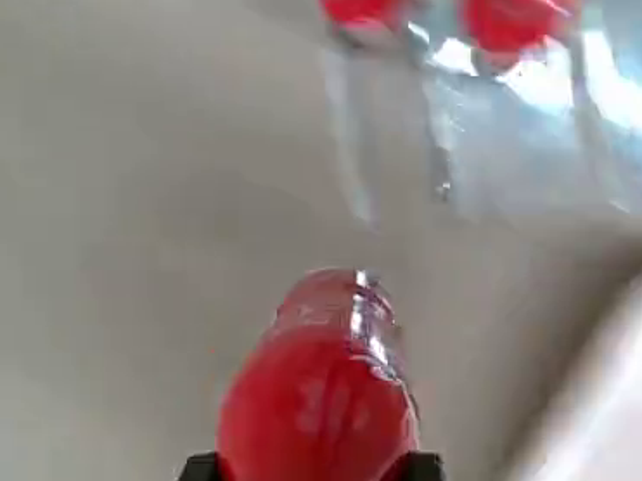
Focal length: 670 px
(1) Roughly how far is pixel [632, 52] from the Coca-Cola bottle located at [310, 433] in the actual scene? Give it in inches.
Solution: 16.7
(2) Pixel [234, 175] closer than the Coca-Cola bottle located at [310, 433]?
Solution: Nope
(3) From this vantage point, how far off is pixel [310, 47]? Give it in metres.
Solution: 0.512
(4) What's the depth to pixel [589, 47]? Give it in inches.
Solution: 18.2
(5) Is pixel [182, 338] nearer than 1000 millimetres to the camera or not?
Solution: Yep
